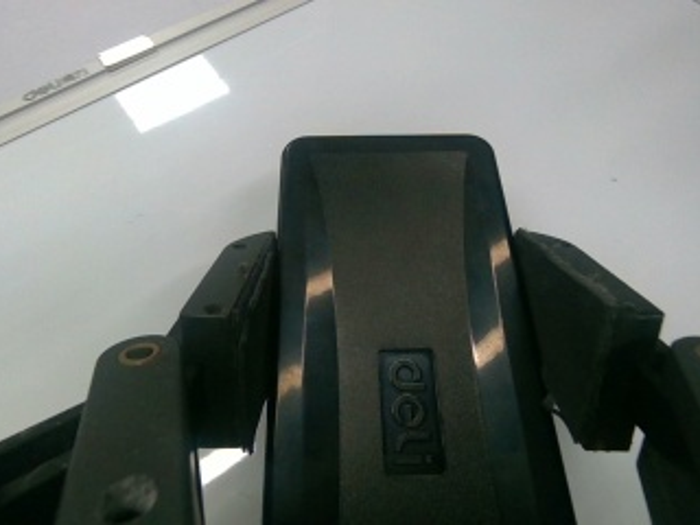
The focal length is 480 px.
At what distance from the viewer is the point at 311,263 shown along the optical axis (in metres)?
0.09

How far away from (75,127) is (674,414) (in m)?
0.17

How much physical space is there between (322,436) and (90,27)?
7.98 inches

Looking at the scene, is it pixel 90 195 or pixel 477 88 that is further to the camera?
pixel 477 88

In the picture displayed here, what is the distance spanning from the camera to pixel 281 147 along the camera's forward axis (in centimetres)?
15.2

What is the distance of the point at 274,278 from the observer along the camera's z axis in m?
0.09

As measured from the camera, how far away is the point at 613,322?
6.3 cm

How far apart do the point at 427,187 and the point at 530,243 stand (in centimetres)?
2.3

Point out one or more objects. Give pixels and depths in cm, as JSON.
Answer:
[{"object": "black eraser", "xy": [390, 329], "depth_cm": 8.2}]

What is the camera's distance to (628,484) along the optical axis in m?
0.10

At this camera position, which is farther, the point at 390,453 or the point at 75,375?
the point at 75,375

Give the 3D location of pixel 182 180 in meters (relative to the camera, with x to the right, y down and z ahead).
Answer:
(-0.052, -0.025, 0.146)

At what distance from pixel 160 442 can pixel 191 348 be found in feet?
0.06

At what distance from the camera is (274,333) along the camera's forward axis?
0.08 meters

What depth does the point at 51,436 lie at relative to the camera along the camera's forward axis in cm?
6.3

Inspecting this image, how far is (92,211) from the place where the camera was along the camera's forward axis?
0.14 m

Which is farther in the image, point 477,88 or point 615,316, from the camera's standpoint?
point 477,88

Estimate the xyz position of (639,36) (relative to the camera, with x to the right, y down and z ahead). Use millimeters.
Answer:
(109, -85, 178)
